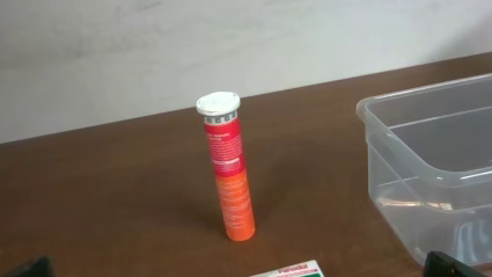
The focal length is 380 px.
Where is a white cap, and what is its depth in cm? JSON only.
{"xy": [219, 103], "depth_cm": 28.6}
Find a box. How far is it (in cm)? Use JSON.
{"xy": [489, 146], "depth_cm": 38.2}
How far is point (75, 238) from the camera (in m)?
0.386
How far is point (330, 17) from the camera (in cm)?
60.1
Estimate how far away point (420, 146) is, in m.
0.368
